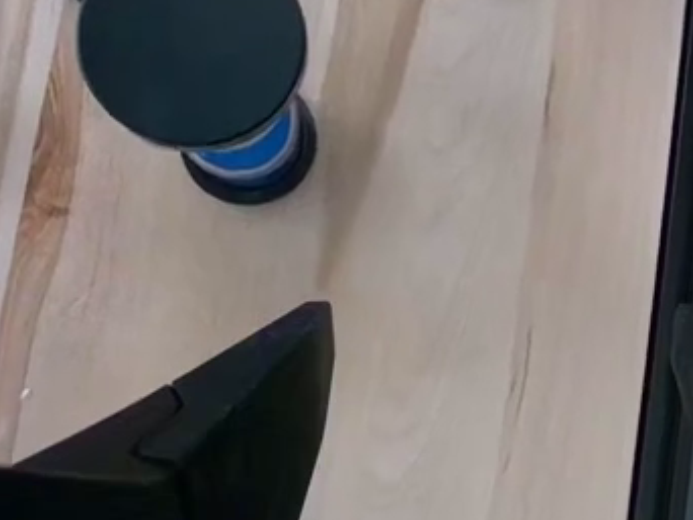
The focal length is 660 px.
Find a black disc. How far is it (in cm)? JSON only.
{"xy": [193, 29], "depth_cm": 13.6}
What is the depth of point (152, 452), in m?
0.06
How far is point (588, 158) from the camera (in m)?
0.25
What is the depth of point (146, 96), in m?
0.13
